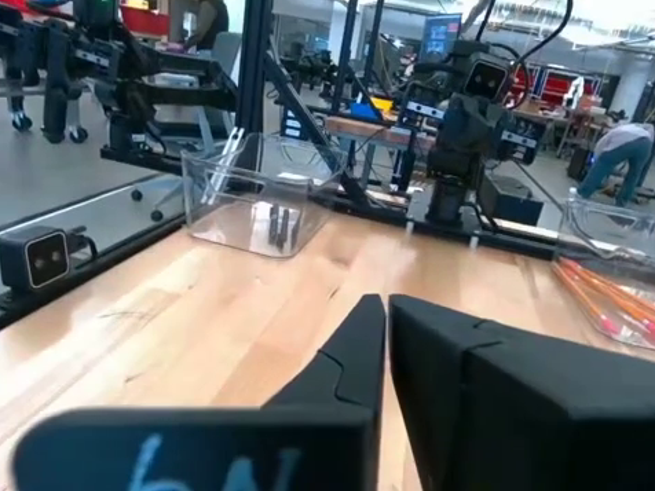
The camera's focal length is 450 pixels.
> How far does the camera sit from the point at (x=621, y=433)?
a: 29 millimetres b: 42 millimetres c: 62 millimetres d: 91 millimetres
b
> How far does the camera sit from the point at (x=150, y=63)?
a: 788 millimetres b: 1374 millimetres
a
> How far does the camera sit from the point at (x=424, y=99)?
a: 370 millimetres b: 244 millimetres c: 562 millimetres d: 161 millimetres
c
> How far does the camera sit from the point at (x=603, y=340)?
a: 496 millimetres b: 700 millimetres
a
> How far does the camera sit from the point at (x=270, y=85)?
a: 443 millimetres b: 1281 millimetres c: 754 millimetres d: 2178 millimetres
c
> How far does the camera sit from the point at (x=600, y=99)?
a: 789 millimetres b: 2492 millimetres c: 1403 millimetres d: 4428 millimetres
d
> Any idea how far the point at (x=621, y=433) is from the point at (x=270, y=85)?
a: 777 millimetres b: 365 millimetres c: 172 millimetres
a
